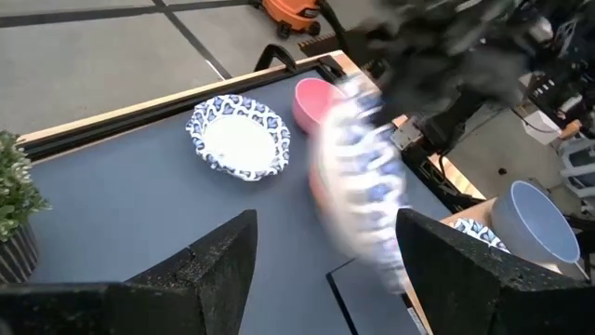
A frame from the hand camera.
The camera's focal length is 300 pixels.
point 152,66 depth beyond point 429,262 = 162.8 centimetres
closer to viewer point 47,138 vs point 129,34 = point 47,138
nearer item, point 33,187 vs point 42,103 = point 33,187
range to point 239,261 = 8.1 centimetres
